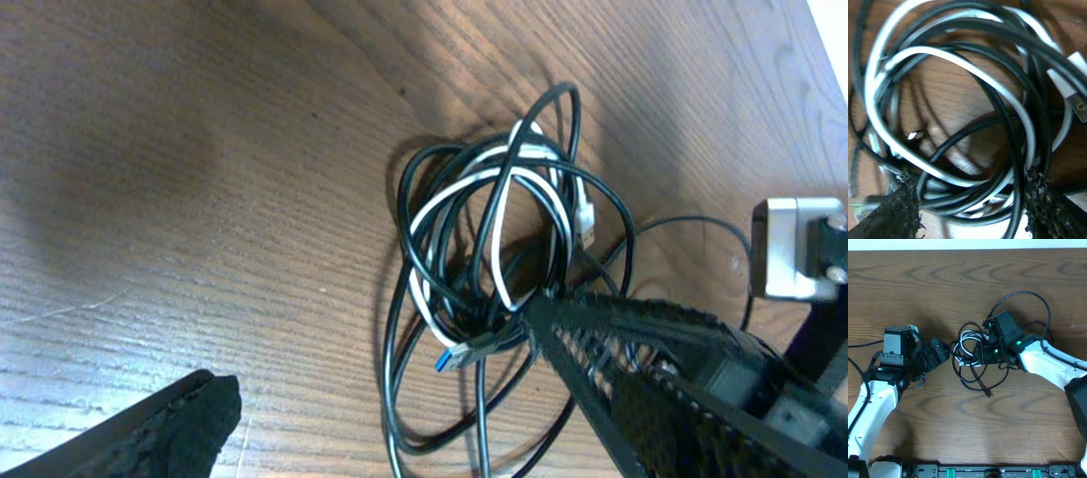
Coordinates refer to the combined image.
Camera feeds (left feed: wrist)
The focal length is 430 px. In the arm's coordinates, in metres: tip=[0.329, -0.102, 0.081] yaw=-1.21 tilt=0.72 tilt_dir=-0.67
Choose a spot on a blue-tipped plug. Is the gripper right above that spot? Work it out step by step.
Blue-tipped plug: pixel (450, 359)
Where the gripper would land: (285, 305)
Offset right in the image: about 0.075 m
Offset up in the image: about -0.036 m
Image right, in the arm's axes = (cos(yaw), sin(yaw)) = (cos(-1.21), sin(-1.21)) = (0.353, -0.936)
Image up, in the arm's axes = (-sin(yaw), cos(yaw)) = (0.936, 0.353)
Move = offset right * image right + offset up * image up = 0.075 * (0.353, -0.936) + (-0.036) * (0.936, 0.353) = (-0.007, -0.083) m
New position = tip + move = (0.329, -0.102) + (-0.007, -0.083) = (0.322, -0.185) m
Distance to move = sqrt((-0.007)^2 + (-0.083)^2) = 0.083 m
Lined up (within 0.02 m)? 0.083 >= 0.02, so no
